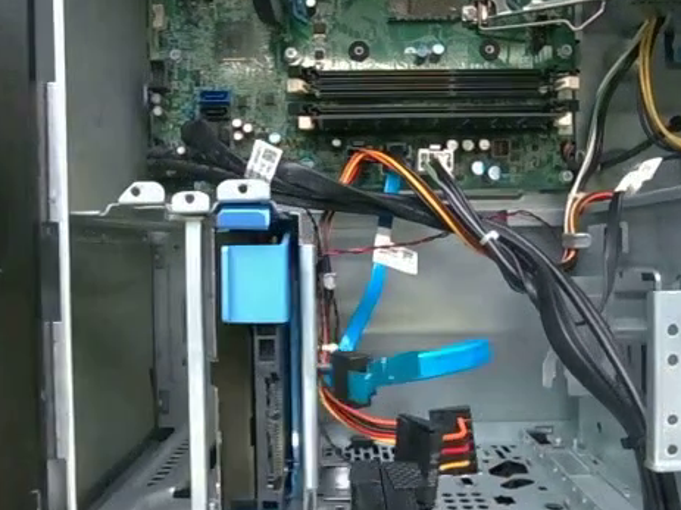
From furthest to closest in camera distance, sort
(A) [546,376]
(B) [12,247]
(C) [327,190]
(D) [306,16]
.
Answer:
1. (D) [306,16]
2. (A) [546,376]
3. (C) [327,190]
4. (B) [12,247]

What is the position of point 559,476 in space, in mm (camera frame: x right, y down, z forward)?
(107, 108, 281)

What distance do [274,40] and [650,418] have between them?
0.880 feet

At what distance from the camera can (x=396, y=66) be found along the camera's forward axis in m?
0.335

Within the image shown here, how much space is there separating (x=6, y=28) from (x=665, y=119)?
0.338m

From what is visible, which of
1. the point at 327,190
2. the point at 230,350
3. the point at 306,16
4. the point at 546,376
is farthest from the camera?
the point at 306,16

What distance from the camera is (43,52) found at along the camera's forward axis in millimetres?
183

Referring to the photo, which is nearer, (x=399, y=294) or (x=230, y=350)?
(x=230, y=350)

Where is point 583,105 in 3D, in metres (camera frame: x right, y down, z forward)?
(0.142, -0.087, 0.339)

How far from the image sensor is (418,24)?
335 mm

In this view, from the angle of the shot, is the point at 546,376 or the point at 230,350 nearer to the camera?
the point at 230,350

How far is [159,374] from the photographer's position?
0.351m

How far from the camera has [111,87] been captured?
274mm

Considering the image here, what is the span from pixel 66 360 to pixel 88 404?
66 millimetres

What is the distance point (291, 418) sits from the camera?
0.693 feet

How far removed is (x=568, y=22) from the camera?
316mm

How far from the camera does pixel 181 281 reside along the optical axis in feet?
1.152

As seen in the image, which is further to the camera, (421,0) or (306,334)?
(421,0)

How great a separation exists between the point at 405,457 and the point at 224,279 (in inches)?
3.18

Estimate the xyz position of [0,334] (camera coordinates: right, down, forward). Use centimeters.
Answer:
(-10.5, 2.5, 17.9)

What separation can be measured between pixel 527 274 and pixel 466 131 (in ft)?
0.320

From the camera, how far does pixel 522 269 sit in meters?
0.275
